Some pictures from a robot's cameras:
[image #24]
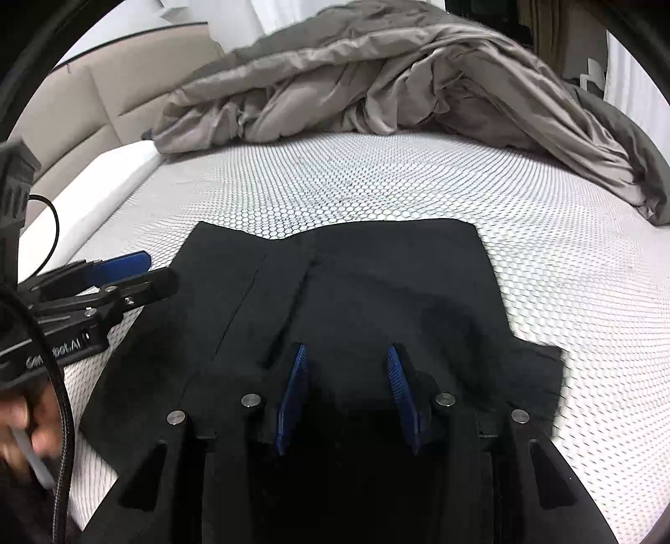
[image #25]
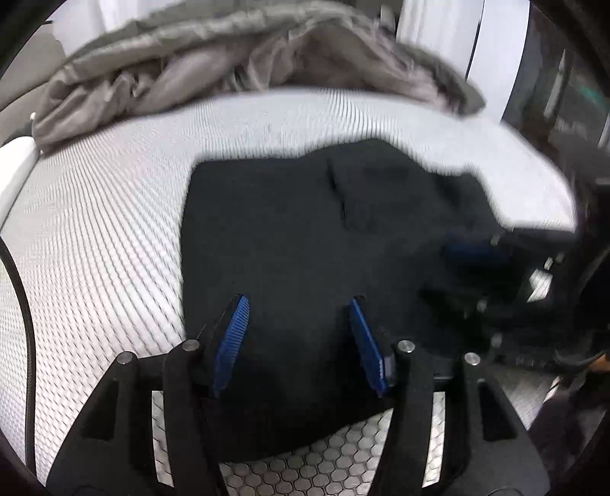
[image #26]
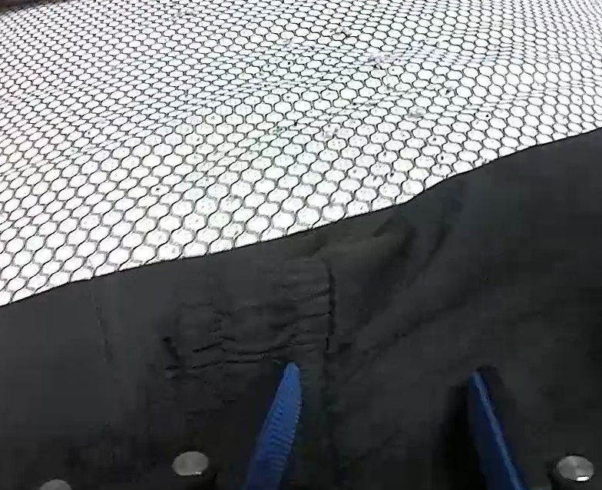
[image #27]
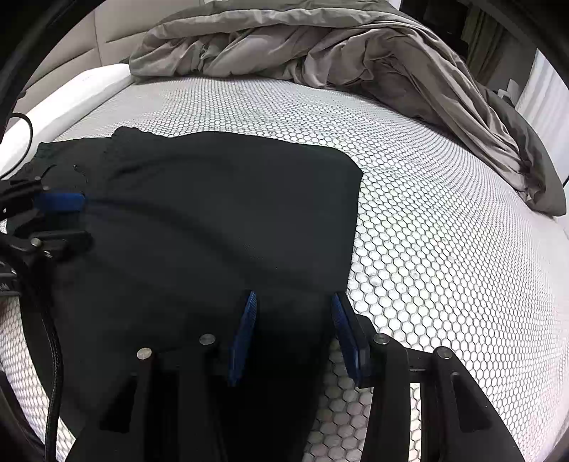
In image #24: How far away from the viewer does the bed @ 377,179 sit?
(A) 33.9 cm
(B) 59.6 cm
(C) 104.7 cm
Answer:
(A) 33.9 cm
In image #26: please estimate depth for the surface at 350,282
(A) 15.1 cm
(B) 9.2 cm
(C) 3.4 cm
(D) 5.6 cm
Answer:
(A) 15.1 cm
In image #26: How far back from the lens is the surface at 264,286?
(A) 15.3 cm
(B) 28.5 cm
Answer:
(A) 15.3 cm
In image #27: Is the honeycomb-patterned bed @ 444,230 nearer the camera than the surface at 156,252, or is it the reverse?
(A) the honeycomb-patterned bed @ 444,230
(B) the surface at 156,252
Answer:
(B) the surface at 156,252
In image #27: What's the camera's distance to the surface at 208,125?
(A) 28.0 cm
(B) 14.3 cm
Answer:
(A) 28.0 cm
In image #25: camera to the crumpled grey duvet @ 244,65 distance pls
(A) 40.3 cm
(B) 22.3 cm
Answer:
(A) 40.3 cm
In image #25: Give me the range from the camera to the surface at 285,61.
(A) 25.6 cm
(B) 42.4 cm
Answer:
(B) 42.4 cm
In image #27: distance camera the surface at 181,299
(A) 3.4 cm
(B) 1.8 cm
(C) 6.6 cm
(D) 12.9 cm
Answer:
(D) 12.9 cm
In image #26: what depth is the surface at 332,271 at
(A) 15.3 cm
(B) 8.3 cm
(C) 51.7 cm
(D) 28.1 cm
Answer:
(A) 15.3 cm
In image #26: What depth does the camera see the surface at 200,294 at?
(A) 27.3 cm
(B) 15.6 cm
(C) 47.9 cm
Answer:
(B) 15.6 cm
